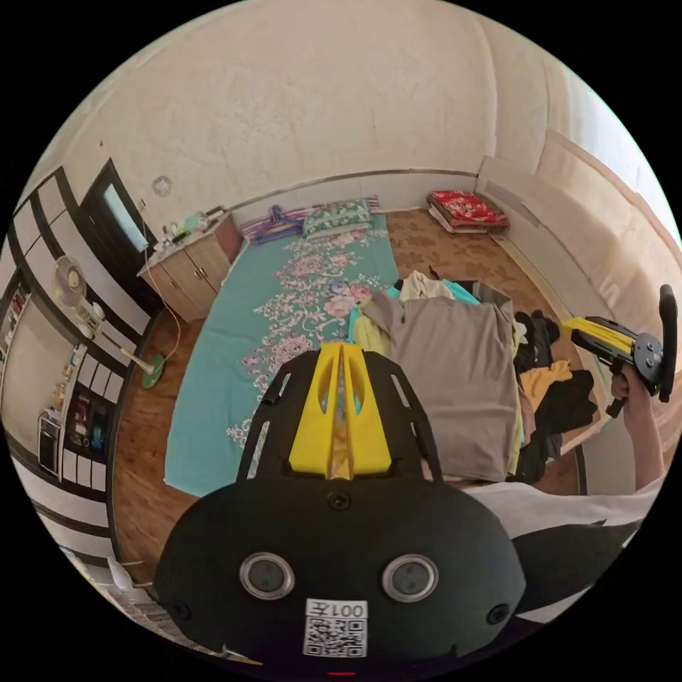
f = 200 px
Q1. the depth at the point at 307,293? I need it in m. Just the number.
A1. 1.0

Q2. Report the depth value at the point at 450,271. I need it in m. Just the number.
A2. 1.0

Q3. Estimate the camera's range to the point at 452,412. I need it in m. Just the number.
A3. 0.5

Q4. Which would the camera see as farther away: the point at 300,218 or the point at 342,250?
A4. point at 300,218

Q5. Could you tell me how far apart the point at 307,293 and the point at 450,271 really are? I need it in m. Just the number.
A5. 0.8

